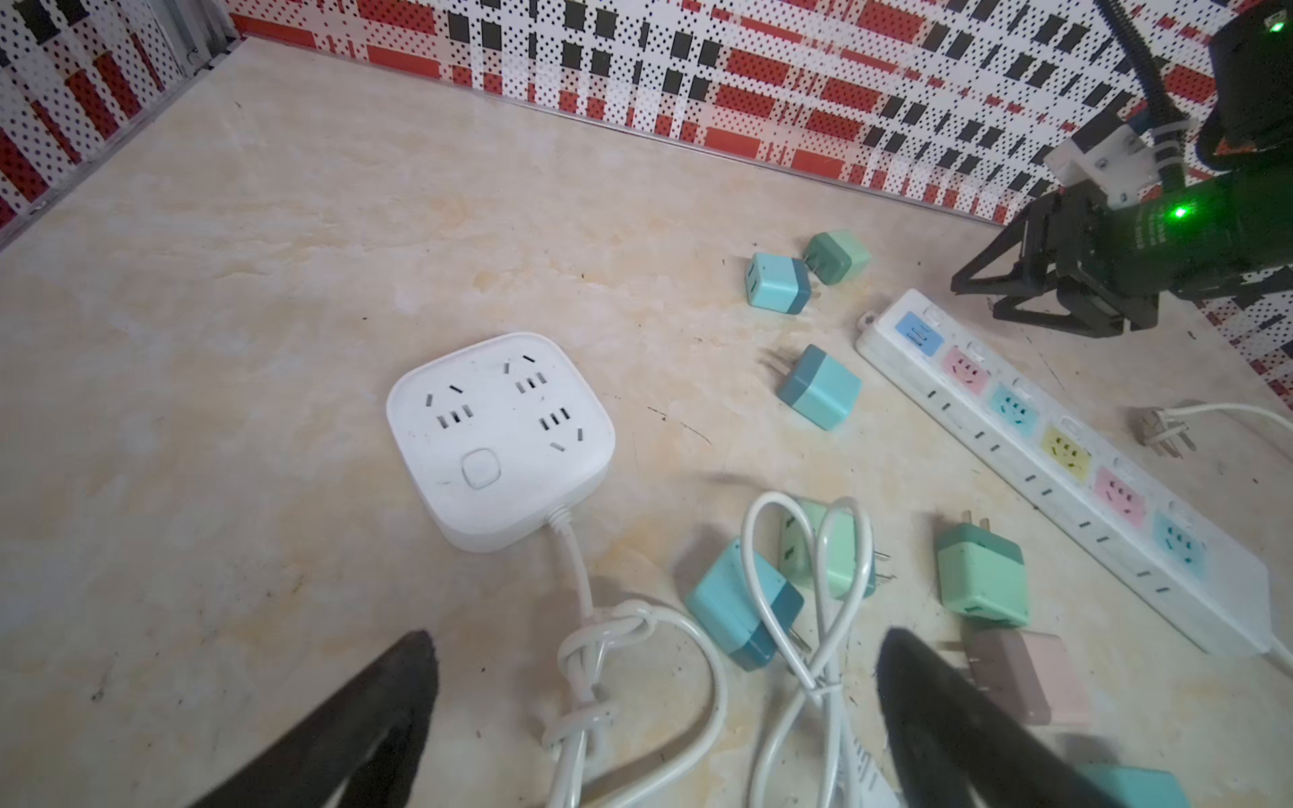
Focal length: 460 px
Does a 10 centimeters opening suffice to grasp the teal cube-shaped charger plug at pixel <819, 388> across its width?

Yes

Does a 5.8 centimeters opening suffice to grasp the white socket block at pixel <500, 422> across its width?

No

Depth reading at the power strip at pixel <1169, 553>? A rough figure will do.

30 centimeters

